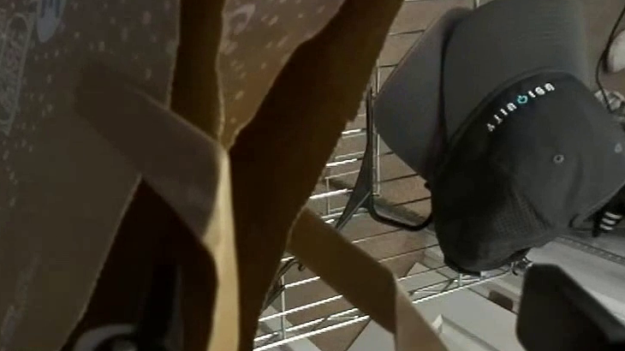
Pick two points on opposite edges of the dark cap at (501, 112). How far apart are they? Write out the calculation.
Physical span ~ 23.4 cm
Edges: (448, 12), (564, 229)
Apparent span = sqrt((564 - 448)**2 + (229 - 12)**2) = 246 px
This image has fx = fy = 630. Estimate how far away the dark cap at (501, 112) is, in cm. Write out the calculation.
Distance from the camera = focal length * physical span / apparent span = 630 * 23.4 / 246 = 59.9 cm
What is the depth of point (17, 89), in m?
0.291
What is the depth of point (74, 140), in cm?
23.3
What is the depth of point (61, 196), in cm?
23.4
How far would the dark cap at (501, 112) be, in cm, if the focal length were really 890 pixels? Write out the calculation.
Distance from the camera = focal length * physical span / apparent span = 890 * 23.4 / 246 = 84.7 cm
